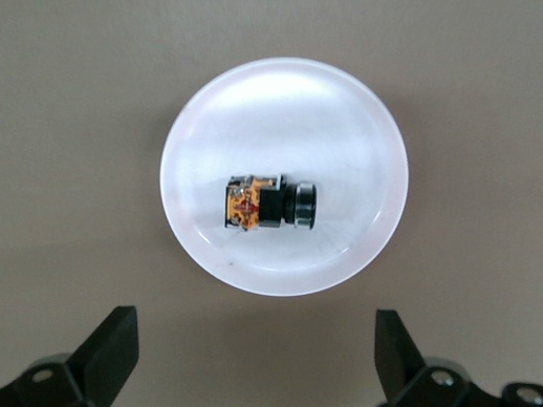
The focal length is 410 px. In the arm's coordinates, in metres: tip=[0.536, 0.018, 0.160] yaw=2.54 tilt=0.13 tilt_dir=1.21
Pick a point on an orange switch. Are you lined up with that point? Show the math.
Orange switch: at (269, 202)
Going straight down, the gripper lands at: (264, 209)
Gap right in the picture: about 0.004 m
Gap up in the picture: about 0.005 m
Picture right, in the arm's axes = (cos(yaw), sin(yaw)) = (cos(2.54), sin(2.54)) = (-0.824, 0.566)
Picture up, in the arm's axes = (-sin(yaw), cos(yaw)) = (-0.566, -0.824)
Move = gap right * picture right + gap up * picture up = 0.004 * (-0.824, 0.566) + 0.005 * (-0.566, -0.824) = (-0.006, -0.002) m
Goal = tip + move = (0.536, 0.018) + (-0.006, -0.002) = (0.530, 0.016) m
Length of the move = sqrt((-0.006)^2 + (-0.002)^2) = 0.006 m
Lined up (within 0.02 m)? 0.006 < 0.02, so yes
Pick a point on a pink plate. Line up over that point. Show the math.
Pink plate: at (285, 119)
Going straight down, the gripper lands at: (264, 209)
Gap right in the picture: about 0.017 m
Gap up in the picture: about 0.062 m
Picture right, in the arm's axes = (cos(yaw), sin(yaw)) = (cos(2.54), sin(2.54)) = (-0.824, 0.566)
Picture up, in the arm's axes = (-sin(yaw), cos(yaw)) = (-0.566, -0.824)
Move = gap right * picture right + gap up * picture up = 0.017 * (-0.824, 0.566) + 0.062 * (-0.566, -0.824) = (-0.049, -0.041) m
Goal = tip + move = (0.536, 0.018) + (-0.049, -0.041) = (0.487, -0.023) m
Length of the move = sqrt((-0.049)^2 + (-0.041)^2) = 0.064 m
Already lined up (within 0.02 m)? 0.064 >= 0.02, so no
